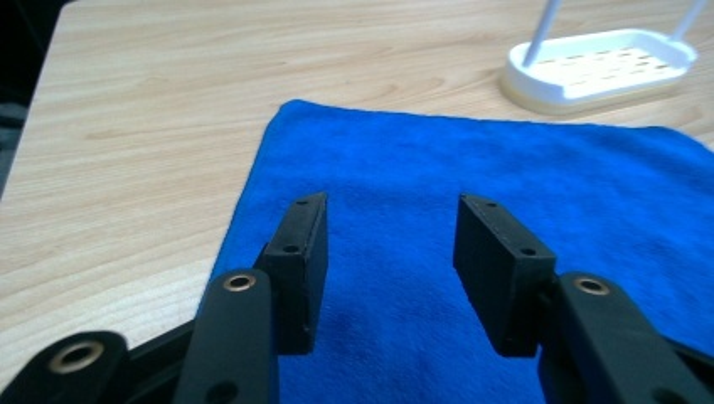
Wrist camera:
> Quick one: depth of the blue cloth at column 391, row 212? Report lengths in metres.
0.205 m
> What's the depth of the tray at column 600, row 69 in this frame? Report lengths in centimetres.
30.7 cm
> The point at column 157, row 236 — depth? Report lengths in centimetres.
18.6 cm
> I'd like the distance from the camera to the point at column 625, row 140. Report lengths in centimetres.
25.9 cm
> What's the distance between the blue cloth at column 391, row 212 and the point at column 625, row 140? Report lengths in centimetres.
18.7 cm
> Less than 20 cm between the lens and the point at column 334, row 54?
no
